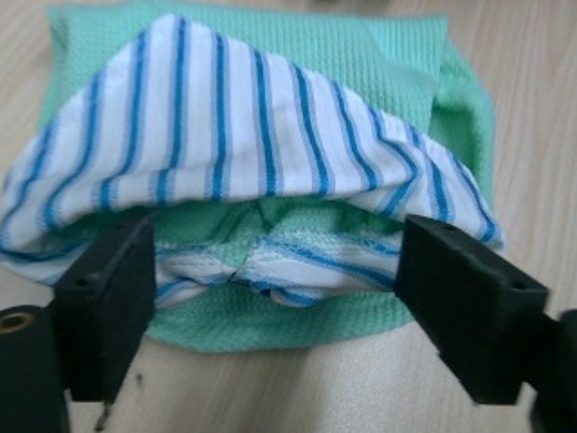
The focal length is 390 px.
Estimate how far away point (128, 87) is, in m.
0.11
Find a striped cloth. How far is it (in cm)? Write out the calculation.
Location: (215, 121)
Opposite edges: (39, 134), (501, 234)
Size in pixels = √((501 - 39)² + (234 - 134)²) = 473 px
Physical size ≈ 13.9 cm
Distance from the camera = focal length · physical size / size in pixels = 390 · 13.9 / 473 = 11.5 cm
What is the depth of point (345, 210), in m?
0.12
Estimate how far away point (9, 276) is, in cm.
13.4
